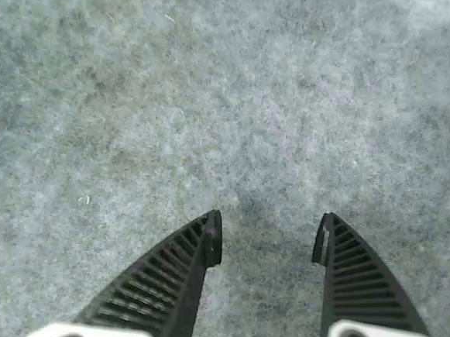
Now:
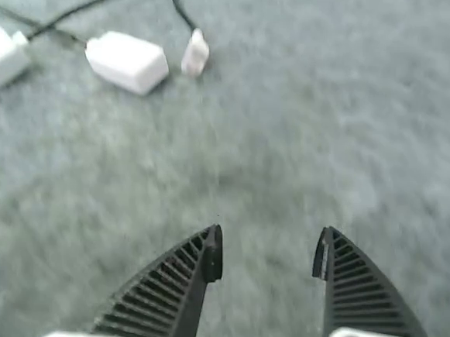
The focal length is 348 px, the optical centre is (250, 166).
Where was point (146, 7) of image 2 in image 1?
out of view
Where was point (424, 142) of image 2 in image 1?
out of view
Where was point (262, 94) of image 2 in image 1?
out of view
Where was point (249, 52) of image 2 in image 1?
out of view
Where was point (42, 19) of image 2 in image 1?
out of view
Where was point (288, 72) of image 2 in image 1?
out of view
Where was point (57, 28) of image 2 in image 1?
out of view
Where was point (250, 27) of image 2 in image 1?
out of view
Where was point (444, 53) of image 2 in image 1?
out of view
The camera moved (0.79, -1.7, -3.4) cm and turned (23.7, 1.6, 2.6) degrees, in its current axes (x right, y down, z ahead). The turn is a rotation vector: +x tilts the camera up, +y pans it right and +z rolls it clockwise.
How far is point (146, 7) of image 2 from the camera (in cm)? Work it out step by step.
In image 1: out of view, so can't triangulate
Estimated depth: about 28.5 cm
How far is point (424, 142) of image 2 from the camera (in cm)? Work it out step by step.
In image 1: out of view, so can't triangulate
Estimated depth: about 21.6 cm
